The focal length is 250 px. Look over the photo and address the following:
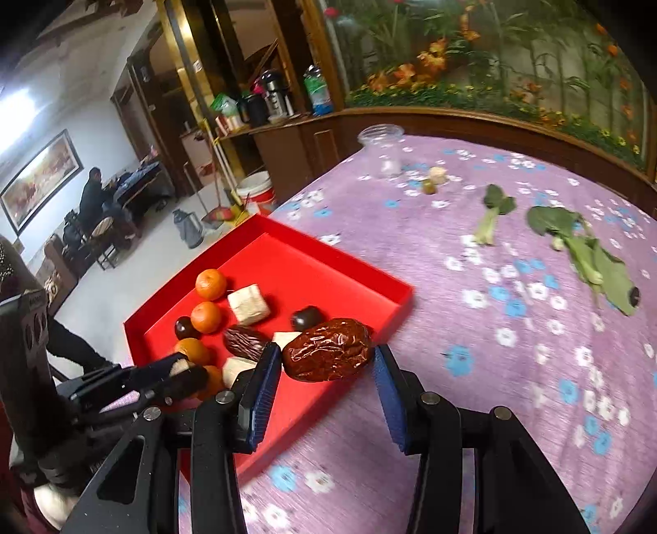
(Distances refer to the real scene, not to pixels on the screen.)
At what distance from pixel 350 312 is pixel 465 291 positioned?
0.115 metres

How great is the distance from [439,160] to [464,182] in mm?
109

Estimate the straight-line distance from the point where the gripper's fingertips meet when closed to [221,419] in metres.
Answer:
0.072

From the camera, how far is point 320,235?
13.07 inches

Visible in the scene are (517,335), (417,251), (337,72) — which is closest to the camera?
(517,335)

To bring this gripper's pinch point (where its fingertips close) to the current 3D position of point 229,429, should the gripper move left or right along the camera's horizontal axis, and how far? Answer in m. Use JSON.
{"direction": "left", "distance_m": 0.032}

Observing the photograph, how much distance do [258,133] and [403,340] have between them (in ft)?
5.320

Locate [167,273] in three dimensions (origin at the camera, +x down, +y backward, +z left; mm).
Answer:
(-82, -1840, 1328)

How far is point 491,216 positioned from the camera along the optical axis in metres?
0.272

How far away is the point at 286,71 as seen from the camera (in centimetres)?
110.9

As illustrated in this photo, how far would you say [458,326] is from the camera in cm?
19.6

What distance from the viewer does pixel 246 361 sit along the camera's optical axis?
0.192 metres

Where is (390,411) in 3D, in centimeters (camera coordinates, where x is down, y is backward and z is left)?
(4.8, -8.3, -2.5)

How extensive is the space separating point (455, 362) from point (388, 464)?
0.095 metres

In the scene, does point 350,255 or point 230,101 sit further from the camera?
point 230,101

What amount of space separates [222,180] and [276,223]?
6.894 ft

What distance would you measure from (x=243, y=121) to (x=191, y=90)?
846 mm

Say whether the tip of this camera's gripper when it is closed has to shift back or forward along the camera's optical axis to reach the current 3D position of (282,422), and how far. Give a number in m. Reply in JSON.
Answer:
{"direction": "forward", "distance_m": 0.044}

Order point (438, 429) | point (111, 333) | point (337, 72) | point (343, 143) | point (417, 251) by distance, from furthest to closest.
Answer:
point (111, 333)
point (343, 143)
point (337, 72)
point (417, 251)
point (438, 429)

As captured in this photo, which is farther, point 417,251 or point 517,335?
point 417,251

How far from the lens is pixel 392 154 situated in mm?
380

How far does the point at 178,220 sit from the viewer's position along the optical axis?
5.838 ft

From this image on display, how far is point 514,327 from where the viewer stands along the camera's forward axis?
17.6cm

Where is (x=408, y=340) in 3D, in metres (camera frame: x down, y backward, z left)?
(0.048, -0.202, -0.071)

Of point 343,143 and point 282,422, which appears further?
point 343,143

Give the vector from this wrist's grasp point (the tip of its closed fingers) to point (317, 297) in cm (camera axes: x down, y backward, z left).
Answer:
(-2.2, -12.1, 0.8)

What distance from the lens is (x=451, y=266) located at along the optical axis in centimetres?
24.3
